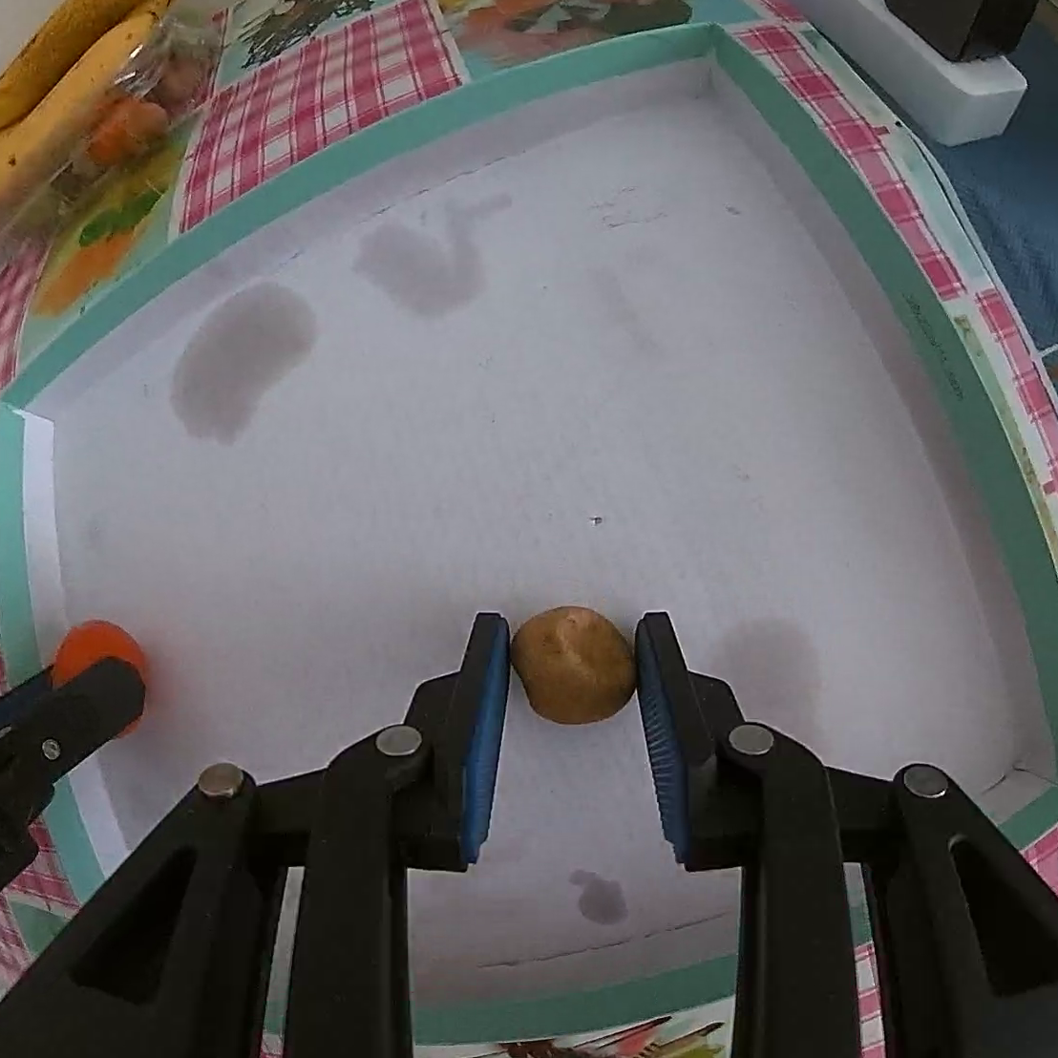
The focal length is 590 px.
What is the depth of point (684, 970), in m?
0.098
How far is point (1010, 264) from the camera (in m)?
0.136
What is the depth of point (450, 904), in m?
0.121
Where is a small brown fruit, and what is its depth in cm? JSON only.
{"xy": [573, 666], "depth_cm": 11.0}
